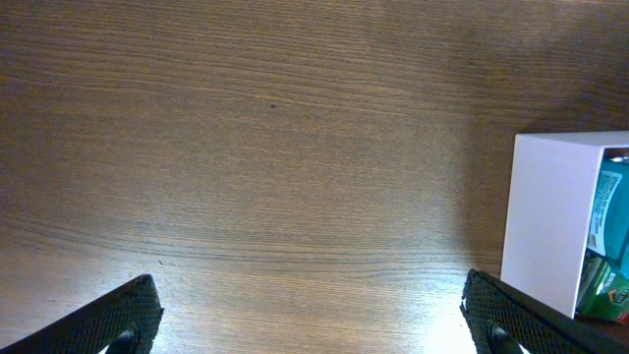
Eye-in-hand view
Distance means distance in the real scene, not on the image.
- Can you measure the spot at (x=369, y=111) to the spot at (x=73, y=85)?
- I'd say 0.277 meters.
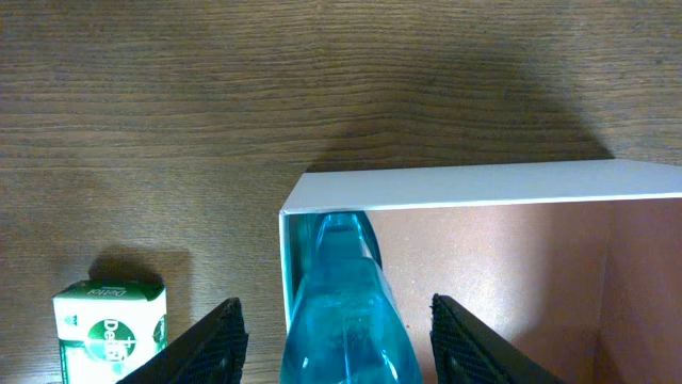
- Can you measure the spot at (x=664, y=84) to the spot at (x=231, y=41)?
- I'd say 0.253 meters.
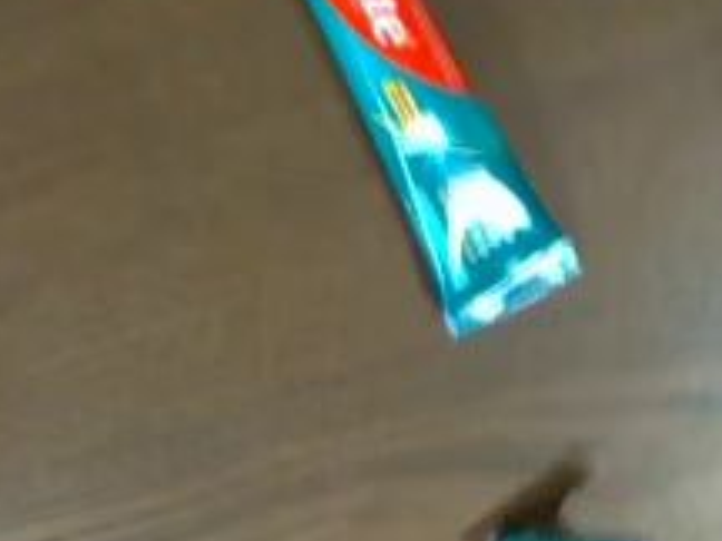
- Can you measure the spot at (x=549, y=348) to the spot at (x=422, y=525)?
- I'd say 0.059 meters.
